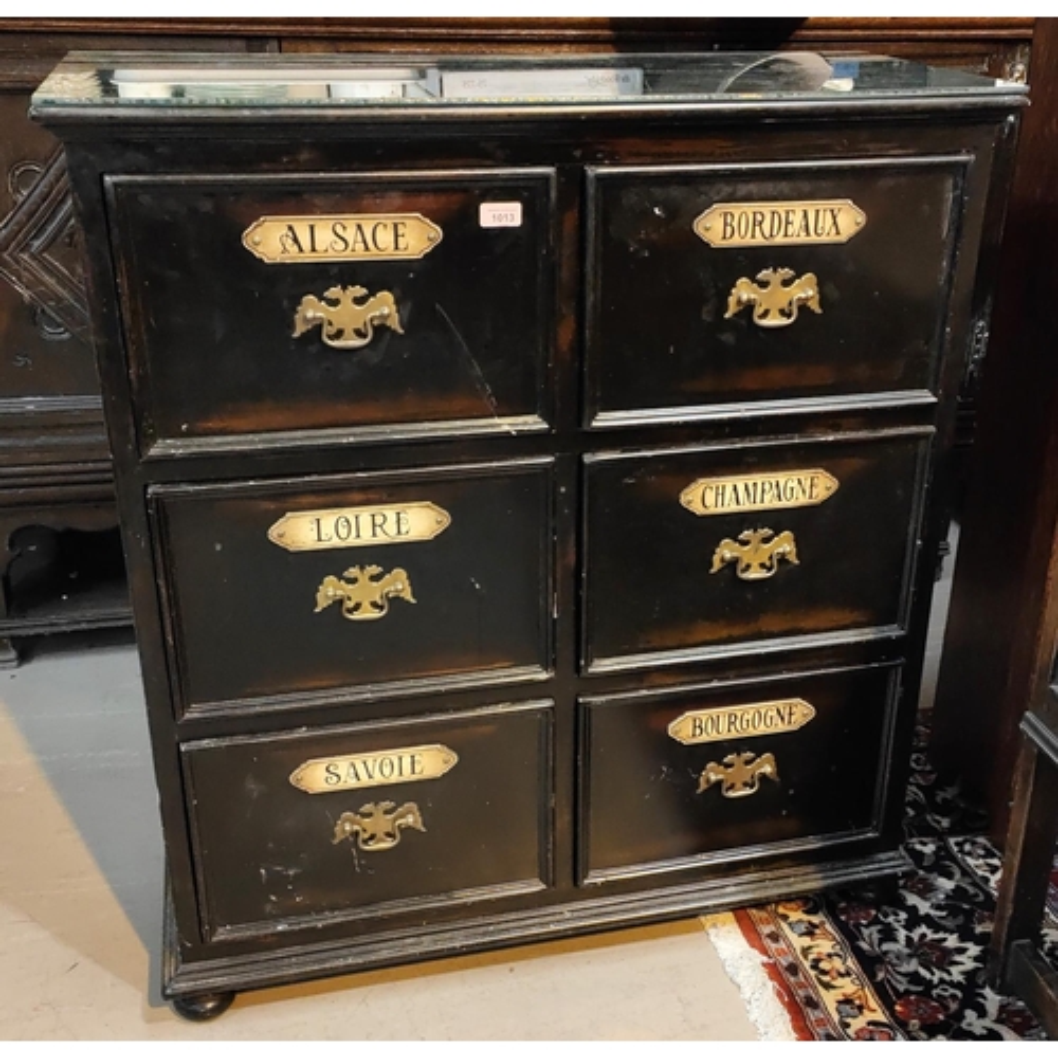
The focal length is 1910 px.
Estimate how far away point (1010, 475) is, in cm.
193.4
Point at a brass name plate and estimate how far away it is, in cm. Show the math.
Position in the image: (341, 238)
Edges: (244, 240), (443, 233)
Span in the image = sqrt((443 - 244)^2 + (240 - 233)^2) = 199 px
Actual span ≈ 15.6 cm
Distance = focal length * actual span / span in the image = 1910 * 15.6 / 199 = 149.7 cm
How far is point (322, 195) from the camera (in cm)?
148.5
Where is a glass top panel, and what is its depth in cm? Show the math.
Position in the image: (483, 77)
Edges: (43, 85), (1008, 85)
Span in the image = 1008 - 43 = 965 px
Actual span ≈ 82.4 cm
Distance = focal length * actual span / span in the image = 1910 * 82.4 / 965 = 163.1 cm
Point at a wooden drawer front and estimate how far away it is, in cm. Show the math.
Position in the image: (259, 301)
Edges: (128, 305), (551, 301)
Span in the image = sqrt((551 - 128)^2 + (305 - 301)^2) = 423 px
Actual span ≈ 33.7 cm
Distance = focal length * actual span / span in the image = 1910 * 33.7 / 423 = 152.2 cm
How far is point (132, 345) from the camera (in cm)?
149.8
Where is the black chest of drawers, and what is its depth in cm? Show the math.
Position in the image: (525, 479)
Edges: (212, 1012), (720, 64)
Span in the image = sqrt((720 - 212)^2 + (1012 - 64)^2) = 1076 px
Actual span ≈ 91.2 cm
Distance = focal length * actual span / span in the image = 1910 * 91.2 / 1076 = 161.9 cm
